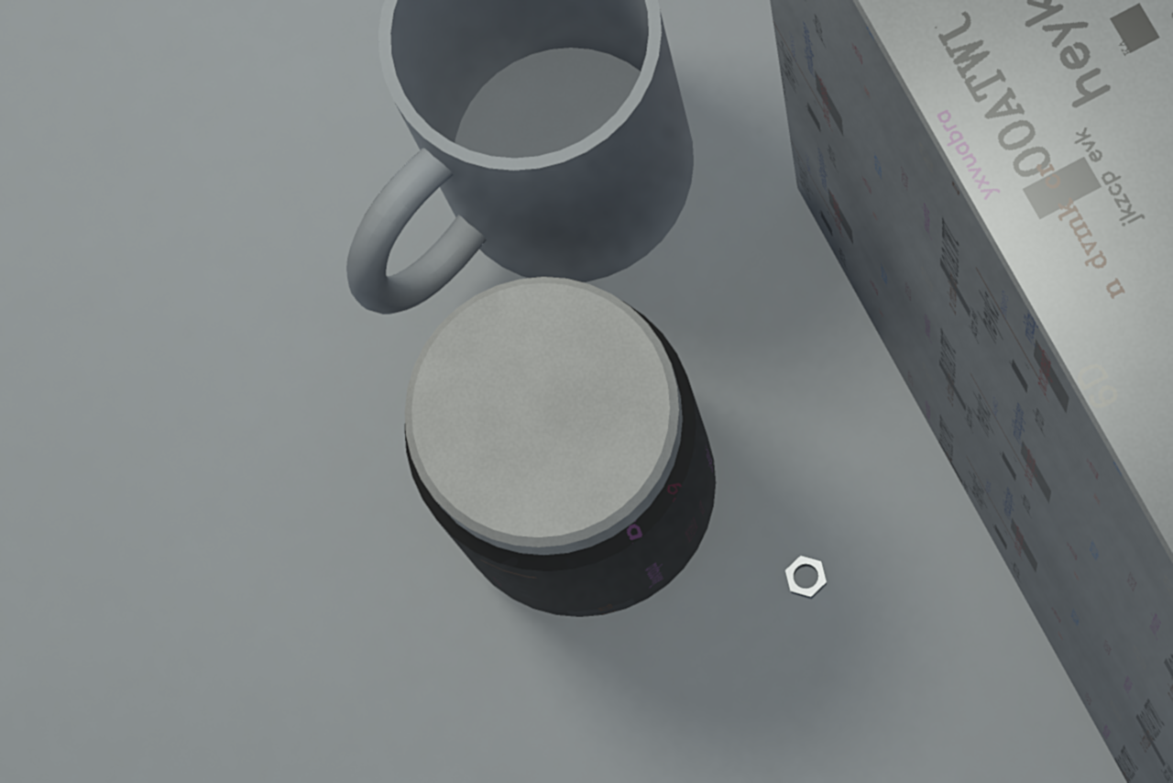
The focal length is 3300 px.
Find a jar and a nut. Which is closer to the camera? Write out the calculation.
Jar: at (560, 446), depth: about 78.3 cm
Nut: at (799, 565), depth: about 86.8 cm
Depths: 78.3 < 86.8
Closer: jar
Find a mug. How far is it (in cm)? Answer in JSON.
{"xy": [524, 109], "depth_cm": 90.4}
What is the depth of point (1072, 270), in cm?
60.6
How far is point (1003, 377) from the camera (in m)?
0.687
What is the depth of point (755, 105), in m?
0.902
